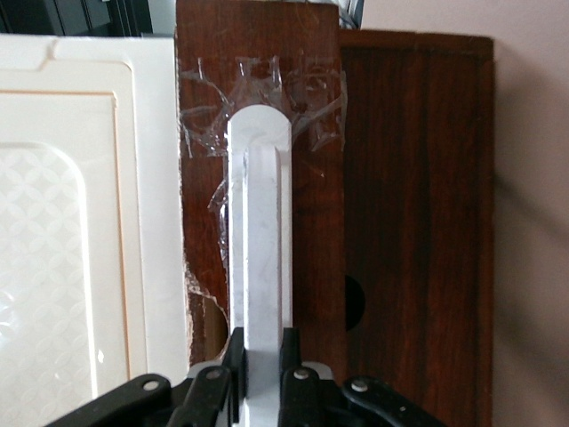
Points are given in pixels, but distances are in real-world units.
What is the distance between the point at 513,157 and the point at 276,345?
0.629 feet

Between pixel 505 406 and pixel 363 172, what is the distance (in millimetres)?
187

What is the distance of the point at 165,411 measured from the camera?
0.103 metres

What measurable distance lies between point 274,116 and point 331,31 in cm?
6.2

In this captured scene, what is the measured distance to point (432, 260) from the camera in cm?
23.1

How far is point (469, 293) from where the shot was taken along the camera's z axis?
236 millimetres

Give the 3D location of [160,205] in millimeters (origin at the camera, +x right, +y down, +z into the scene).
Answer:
(-82, -8, 223)

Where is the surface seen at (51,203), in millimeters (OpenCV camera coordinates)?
(-149, -10, 217)

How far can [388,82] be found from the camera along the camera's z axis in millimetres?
219

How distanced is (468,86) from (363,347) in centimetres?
18.7

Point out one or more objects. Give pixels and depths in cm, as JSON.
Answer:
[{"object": "white handle", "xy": [260, 223], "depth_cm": 13.5}]

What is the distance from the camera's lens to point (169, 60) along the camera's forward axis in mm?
216

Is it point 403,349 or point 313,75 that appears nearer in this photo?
point 313,75

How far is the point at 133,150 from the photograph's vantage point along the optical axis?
21.9 centimetres

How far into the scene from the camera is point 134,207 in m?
0.222

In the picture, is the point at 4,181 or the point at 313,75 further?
the point at 4,181

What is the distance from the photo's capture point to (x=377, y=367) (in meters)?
0.231

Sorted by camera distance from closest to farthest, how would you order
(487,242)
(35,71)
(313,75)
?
(313,75)
(35,71)
(487,242)
